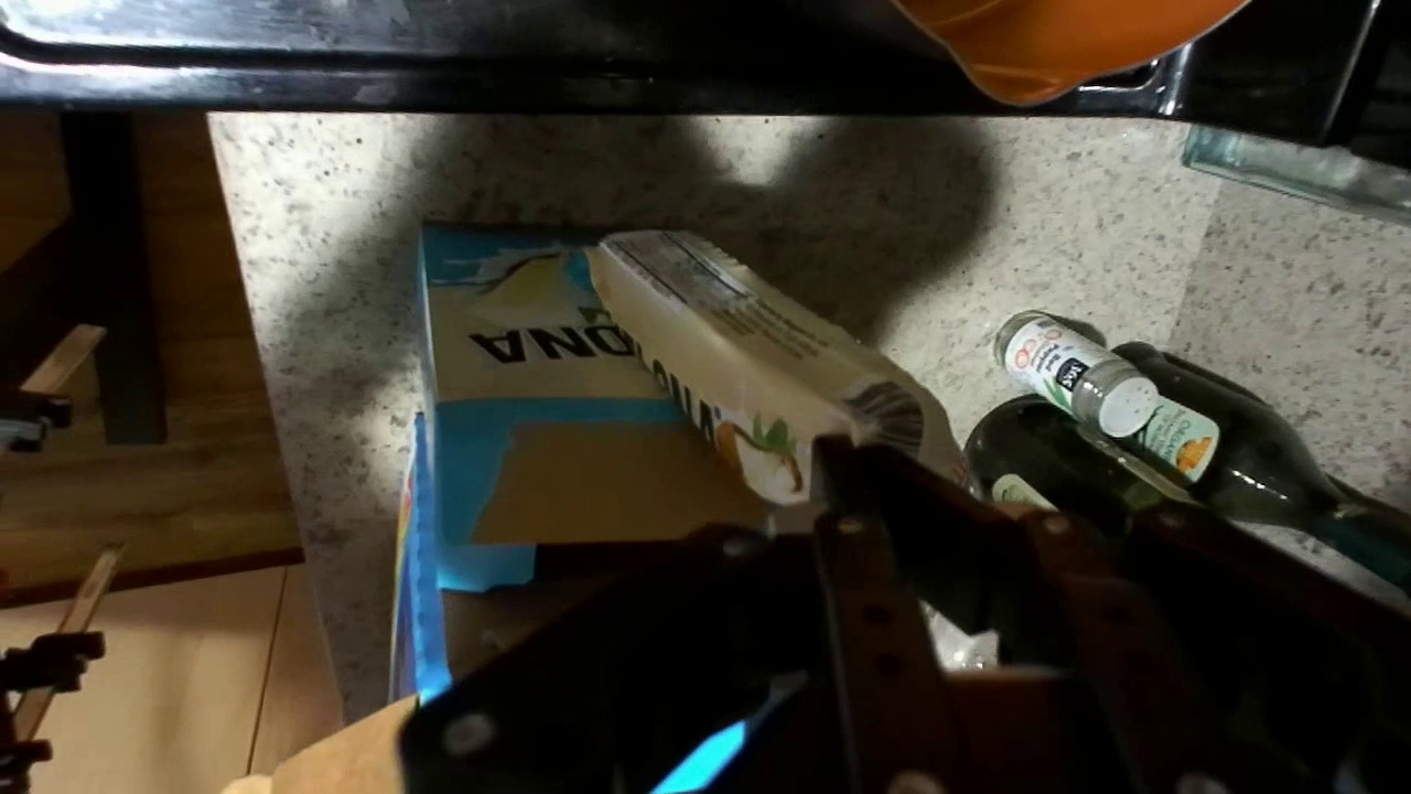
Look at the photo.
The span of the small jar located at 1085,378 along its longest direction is 4.3 inches.
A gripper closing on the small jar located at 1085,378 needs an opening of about 1.7 inches.
